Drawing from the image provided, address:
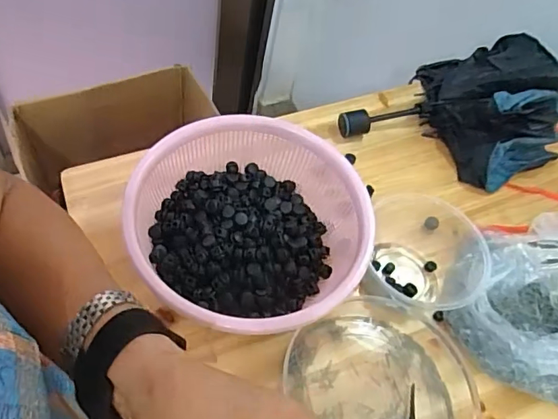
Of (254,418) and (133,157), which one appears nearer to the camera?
(254,418)

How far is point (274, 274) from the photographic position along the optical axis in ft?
1.951

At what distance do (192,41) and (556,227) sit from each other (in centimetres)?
87.5

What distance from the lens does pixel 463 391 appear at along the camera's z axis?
23.72 inches

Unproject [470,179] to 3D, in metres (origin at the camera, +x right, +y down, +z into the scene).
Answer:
(0.273, -0.045, 0.769)

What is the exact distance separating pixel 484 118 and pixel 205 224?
44.7 centimetres

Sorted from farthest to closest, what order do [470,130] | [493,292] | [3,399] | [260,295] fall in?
1. [470,130]
2. [493,292]
3. [260,295]
4. [3,399]

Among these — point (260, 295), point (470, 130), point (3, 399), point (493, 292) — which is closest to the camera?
point (3, 399)

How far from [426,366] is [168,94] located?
0.953m

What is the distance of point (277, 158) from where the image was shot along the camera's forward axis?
0.748 meters

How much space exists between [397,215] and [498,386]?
24.1cm

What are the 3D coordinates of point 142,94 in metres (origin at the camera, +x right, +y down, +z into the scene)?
(-0.362, -0.305, 1.283)

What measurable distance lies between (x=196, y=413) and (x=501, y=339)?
48.1 centimetres

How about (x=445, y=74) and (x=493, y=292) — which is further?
(x=445, y=74)

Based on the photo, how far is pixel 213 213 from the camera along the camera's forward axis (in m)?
0.623

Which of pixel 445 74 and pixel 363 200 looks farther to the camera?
pixel 445 74

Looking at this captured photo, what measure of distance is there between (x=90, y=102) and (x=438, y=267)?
97.6 centimetres

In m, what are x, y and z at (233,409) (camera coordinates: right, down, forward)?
(-0.021, 0.087, 0.219)

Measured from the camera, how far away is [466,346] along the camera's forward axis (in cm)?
61.6

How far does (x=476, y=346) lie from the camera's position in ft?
2.009

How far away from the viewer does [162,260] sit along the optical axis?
1.908ft

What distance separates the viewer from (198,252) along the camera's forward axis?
583 millimetres

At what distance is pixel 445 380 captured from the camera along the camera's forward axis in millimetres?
609
